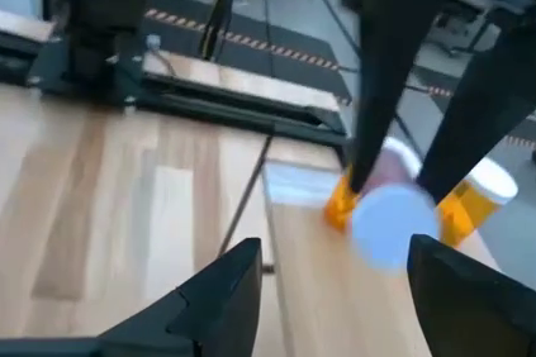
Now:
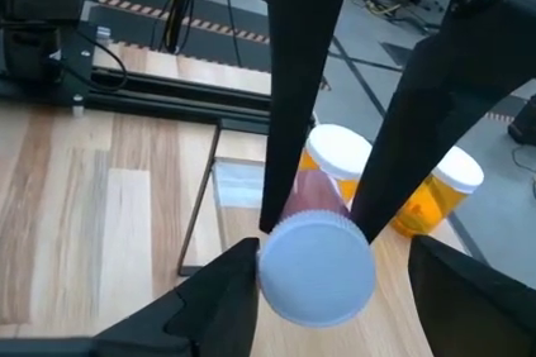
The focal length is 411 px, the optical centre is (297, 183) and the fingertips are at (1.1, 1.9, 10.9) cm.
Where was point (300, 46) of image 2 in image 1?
[393, 55]
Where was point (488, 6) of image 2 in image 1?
out of view
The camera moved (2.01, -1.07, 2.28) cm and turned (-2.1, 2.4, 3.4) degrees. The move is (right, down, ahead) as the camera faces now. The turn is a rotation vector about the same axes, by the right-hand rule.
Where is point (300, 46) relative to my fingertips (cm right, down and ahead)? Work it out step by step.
Same point in image 1: (393, 55)
Lens distortion: small
Without the rotation = (393, 55) rotated by (2.1, -2.4, -3.4) degrees = (368, 34)
Shift in x = 368 - 300 = 68 px
Pixels from centre = 368 - 297 = 71 px
Depth = (focal length · move right - pixels from centre · move ahead) / shift = (411 · 2.01 - 71 · 2.28) / 68 = (826.11 - 161.88) / 68 = 664.23 / 68 = 9.8 cm
Right of the camera = (x - centre x) · depth / focal length = (300 - 297) · 9.8 / 411 = 0.1 cm
Down from the camera = (y - centre y) · depth / focal length = (46 - 183) · 9.8 / 411 = -3.3 cm
Offset = (right, down, depth) - fingertips = (0.1, -3.3, 9.8) - (1.1, 1.9, 10.9) = (-1.0, -5.2, -1.1) cm
Is that point where the fingertips would close? no
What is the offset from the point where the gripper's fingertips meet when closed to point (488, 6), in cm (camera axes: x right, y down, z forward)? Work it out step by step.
Same point in image 1: out of view, so can't triangulate
Estimated depth ≈ 10.1 cm
Right of the camera = (x - centre x) · depth / focal length = (488 - 297) · 10.1 / 411 = 4.7 cm
Down from the camera = (y - centre y) · depth / focal length = (6 - 183) · 10.1 / 411 = -4.3 cm
Offset = (right, down, depth) - fingertips = (4.7, -4.3, 10.1) - (1.1, 1.9, 10.9) = (3.6, -6.2, -0.8) cm
Is that point where the fingertips would close? no
